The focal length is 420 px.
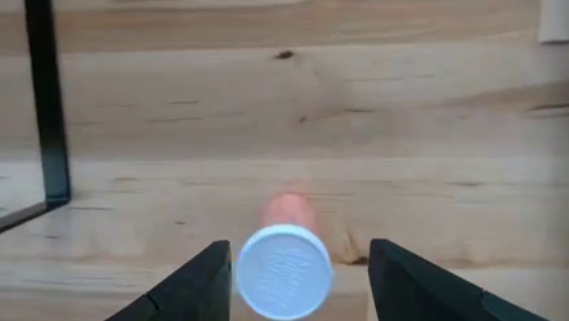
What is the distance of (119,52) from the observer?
0.171 metres

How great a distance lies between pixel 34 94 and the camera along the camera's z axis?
17.3 cm

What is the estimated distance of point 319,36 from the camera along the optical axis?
16.9cm

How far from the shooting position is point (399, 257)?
3.63 inches

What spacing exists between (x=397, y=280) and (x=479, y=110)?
0.358 ft

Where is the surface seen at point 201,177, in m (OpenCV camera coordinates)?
(-0.035, 0.007, 0.176)

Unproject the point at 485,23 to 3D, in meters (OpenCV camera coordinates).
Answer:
(0.078, -0.053, 0.167)

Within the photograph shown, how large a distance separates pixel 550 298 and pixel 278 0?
0.553 ft

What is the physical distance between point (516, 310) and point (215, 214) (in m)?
0.129

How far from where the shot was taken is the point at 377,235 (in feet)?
0.581

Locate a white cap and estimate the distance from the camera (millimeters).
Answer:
(285, 268), 109 millimeters

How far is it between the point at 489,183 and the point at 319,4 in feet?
0.328

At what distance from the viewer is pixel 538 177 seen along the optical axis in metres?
0.173

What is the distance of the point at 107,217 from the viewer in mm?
178

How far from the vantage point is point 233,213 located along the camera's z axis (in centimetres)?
17.7
